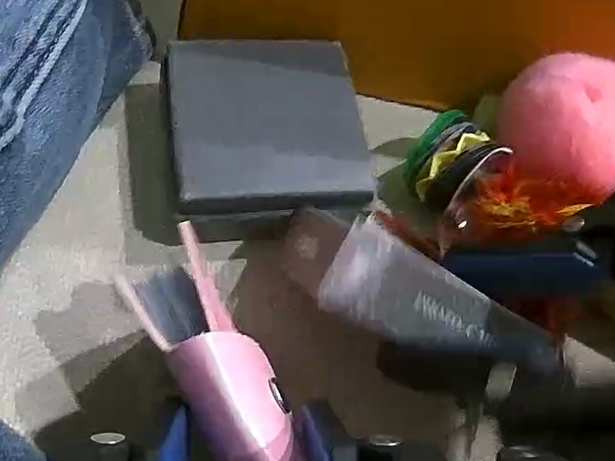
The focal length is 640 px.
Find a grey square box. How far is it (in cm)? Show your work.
Pixel: (264, 128)
Endpoints: (167, 136), (363, 125)
Size in pixels = √((363 - 167)² + (136 - 125)²) = 196 px
Actual size ≈ 7.3 cm
Depth = focal length · actual size / size in pixels = 640 · 7.3 / 196 = 23.8 cm
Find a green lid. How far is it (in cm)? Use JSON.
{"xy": [427, 142], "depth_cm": 24.7}
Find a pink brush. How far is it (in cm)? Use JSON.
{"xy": [238, 388], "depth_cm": 14.1}
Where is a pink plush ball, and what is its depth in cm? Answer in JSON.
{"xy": [583, 120], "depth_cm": 21.5}
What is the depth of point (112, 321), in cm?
22.1
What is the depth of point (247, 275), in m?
0.237
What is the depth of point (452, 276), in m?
0.196
